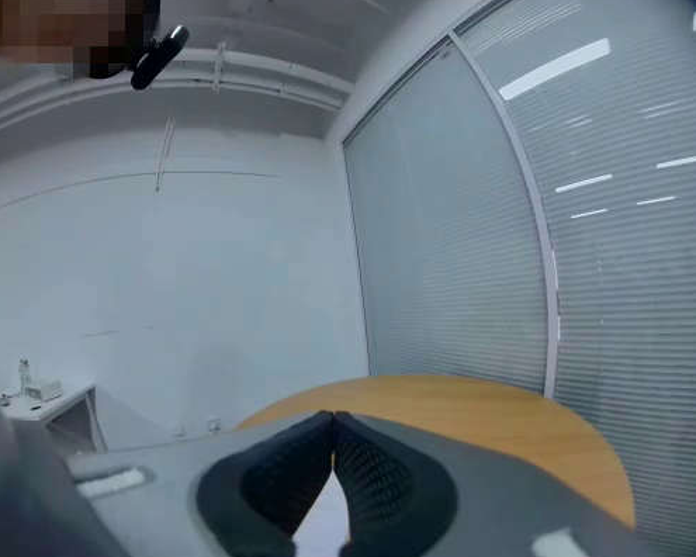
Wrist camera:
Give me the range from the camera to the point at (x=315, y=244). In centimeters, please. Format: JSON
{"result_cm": 169}
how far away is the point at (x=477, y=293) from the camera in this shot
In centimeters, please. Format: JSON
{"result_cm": 82}
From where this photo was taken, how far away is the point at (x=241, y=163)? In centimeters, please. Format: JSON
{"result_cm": 150}
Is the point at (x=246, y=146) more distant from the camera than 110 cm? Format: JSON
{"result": true}
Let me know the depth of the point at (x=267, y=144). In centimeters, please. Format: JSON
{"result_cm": 164}
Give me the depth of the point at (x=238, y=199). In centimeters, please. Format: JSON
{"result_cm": 145}
